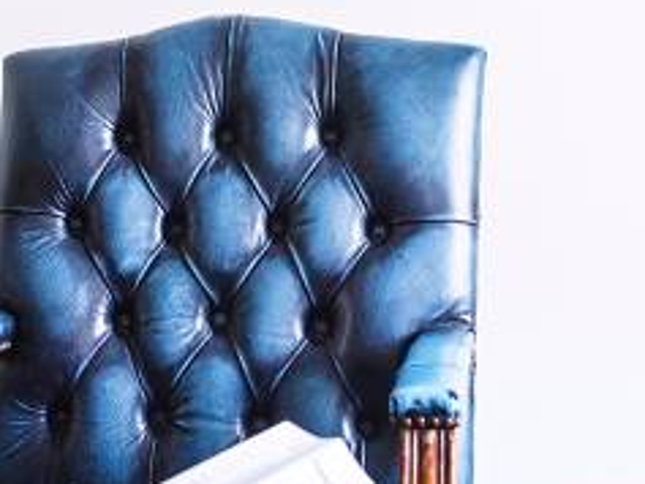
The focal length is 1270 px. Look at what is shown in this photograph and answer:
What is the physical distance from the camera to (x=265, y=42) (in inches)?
50.8

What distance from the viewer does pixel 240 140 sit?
4.22 feet

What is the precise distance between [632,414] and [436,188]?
68 cm

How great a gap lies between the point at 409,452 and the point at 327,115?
46 centimetres

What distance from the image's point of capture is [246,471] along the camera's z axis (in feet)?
1.96

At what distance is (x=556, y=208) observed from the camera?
174cm

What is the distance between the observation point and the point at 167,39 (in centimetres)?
130

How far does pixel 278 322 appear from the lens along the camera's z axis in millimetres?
1239

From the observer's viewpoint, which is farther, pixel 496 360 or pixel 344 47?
pixel 496 360

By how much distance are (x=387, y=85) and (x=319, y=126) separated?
80mm

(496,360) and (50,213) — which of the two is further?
(496,360)

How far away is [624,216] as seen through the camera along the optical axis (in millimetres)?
1744

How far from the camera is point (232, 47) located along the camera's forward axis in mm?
1294

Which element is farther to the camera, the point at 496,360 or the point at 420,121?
the point at 496,360

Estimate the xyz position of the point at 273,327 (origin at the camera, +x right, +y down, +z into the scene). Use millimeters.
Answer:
(-48, 83, 1238)

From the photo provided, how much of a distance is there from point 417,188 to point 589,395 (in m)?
0.64

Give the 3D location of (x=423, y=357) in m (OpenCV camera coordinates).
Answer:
(0.09, 0.10, 1.09)

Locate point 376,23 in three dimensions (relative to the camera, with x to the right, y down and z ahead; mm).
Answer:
(73, -294, 1713)

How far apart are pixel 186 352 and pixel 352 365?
17 cm

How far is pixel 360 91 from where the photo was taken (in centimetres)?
127

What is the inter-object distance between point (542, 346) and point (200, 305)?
2.13 feet
